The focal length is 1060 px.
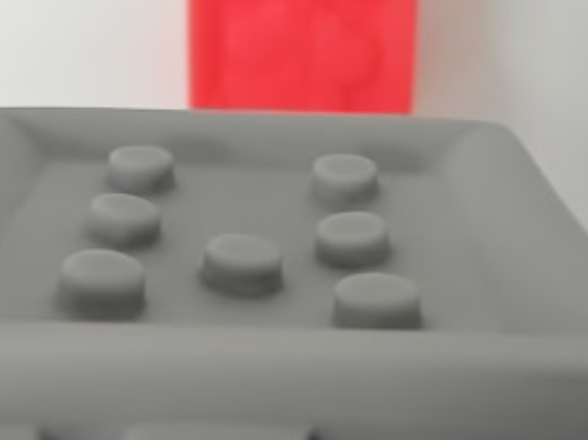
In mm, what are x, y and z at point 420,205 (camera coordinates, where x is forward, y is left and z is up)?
(96, -11, 1)

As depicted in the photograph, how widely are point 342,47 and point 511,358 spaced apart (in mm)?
189

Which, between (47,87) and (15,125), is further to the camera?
(47,87)

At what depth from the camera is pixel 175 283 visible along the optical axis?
80 millimetres

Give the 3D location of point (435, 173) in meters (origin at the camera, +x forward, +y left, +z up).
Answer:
(0.103, -0.013, 0.004)

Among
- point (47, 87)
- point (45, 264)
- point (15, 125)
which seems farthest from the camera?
point (47, 87)

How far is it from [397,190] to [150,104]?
0.710 ft

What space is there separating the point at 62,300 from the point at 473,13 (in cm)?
24.5

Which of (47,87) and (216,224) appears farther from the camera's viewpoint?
(47,87)

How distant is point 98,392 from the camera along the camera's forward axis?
68 millimetres

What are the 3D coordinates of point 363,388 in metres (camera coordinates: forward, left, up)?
(0.070, -0.004, -0.011)

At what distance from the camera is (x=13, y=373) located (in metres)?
0.07

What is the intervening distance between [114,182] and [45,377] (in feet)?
0.10

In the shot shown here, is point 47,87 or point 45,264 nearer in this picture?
point 45,264

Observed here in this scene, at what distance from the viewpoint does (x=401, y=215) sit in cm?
9.3

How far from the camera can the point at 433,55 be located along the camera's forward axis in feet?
1.00

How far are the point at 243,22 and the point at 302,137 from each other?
0.496ft

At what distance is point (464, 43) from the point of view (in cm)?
30.5

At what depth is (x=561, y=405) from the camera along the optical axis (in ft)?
0.23

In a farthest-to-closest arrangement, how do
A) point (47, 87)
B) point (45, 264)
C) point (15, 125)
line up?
point (47, 87)
point (15, 125)
point (45, 264)

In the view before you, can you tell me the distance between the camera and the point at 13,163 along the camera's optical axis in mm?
97

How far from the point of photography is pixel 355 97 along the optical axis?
10.08 inches
